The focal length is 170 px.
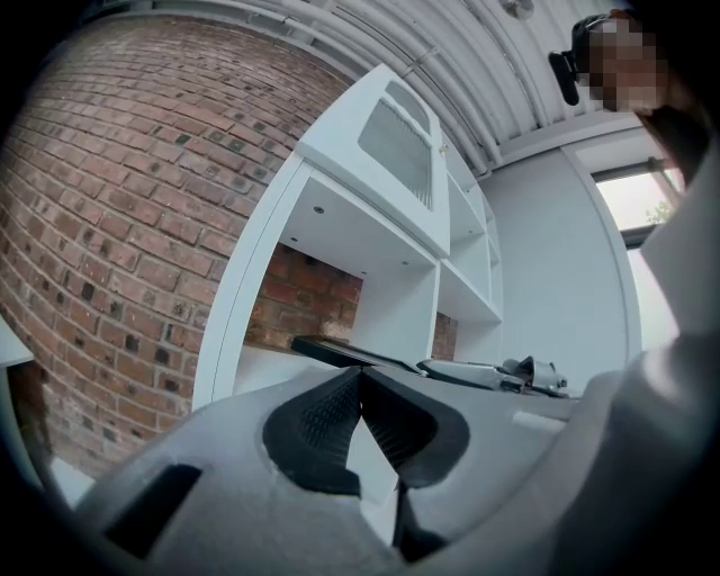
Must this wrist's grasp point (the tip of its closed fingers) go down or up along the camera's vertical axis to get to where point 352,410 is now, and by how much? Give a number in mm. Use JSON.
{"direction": "down", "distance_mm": 23}

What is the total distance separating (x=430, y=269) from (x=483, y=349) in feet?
2.343

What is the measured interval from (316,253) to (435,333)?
2.470 ft

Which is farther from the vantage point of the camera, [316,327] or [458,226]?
[458,226]

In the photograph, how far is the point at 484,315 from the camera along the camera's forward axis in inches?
25.03

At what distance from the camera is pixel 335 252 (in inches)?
13.59

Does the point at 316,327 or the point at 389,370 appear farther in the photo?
the point at 316,327

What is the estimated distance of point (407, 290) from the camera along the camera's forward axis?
33.5cm

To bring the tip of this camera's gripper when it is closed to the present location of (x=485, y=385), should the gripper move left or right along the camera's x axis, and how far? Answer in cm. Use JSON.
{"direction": "right", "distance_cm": 11.3}

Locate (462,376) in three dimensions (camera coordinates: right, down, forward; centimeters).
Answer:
(10.0, 8.9, 14.0)

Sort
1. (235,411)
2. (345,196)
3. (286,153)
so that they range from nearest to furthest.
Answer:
(235,411)
(345,196)
(286,153)

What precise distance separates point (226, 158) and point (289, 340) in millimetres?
546

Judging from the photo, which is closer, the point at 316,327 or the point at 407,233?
the point at 407,233

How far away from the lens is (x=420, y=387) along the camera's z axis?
0.075 meters

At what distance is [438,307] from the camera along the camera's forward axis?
26.54 inches

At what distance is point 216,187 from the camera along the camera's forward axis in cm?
32.6

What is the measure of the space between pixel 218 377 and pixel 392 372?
13.0cm

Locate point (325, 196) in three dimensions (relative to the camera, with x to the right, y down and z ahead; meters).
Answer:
(-0.042, -0.109, 0.192)

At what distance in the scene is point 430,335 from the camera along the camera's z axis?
26.8cm

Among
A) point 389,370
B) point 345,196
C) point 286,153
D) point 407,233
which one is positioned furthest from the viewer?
point 286,153

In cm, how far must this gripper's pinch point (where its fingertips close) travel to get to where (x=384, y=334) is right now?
24.4

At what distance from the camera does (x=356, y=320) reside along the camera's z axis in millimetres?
442

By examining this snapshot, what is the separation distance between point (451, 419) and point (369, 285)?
0.400 meters

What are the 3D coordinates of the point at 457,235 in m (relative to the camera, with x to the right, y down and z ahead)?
(0.430, -0.221, 0.678)

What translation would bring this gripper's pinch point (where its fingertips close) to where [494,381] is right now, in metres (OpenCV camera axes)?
(0.121, 0.040, 0.016)

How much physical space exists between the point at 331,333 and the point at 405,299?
0.864 feet

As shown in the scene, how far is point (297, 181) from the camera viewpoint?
0.155m
